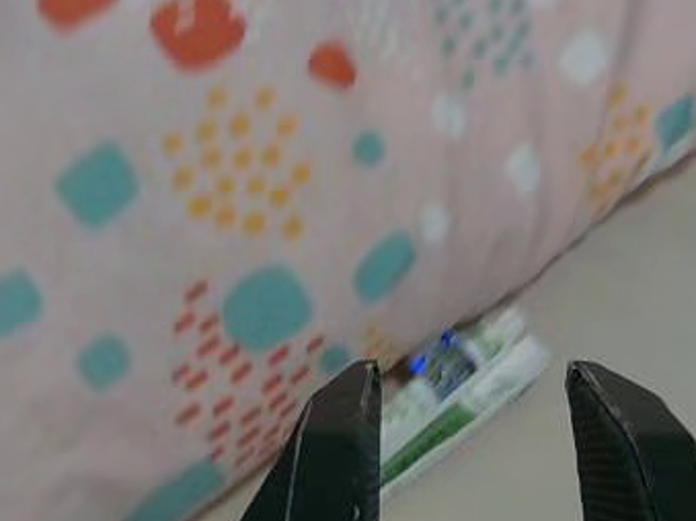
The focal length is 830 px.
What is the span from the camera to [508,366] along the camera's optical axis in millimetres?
361

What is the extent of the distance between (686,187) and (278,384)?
255 mm

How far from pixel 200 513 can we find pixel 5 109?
0.166 m

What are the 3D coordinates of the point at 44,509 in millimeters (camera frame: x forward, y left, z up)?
(272, 97, -80)

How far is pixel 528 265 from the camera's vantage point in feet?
1.165

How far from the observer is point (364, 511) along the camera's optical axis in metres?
0.082

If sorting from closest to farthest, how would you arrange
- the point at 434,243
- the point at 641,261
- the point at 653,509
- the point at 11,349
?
the point at 653,509, the point at 11,349, the point at 434,243, the point at 641,261

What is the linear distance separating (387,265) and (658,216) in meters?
0.181

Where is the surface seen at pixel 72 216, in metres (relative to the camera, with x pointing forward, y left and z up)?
(0.286, 0.091, 0.015)

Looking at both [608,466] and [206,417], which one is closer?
[608,466]

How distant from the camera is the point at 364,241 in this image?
307 millimetres

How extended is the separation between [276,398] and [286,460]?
21.6 centimetres

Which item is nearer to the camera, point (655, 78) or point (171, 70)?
point (171, 70)

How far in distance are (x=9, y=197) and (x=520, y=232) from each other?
7.63 inches

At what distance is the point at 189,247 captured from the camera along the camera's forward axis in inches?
11.43

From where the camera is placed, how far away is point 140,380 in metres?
0.281

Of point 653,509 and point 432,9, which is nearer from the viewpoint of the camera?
point 653,509

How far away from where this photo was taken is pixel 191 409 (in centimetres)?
28.8

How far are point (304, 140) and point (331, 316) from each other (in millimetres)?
66

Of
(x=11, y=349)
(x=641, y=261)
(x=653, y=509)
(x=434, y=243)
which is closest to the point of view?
(x=653, y=509)

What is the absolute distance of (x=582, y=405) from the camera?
0.103 metres

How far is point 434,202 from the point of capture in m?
0.321

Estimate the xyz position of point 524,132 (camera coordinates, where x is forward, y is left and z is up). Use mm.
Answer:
(343, -75, 54)
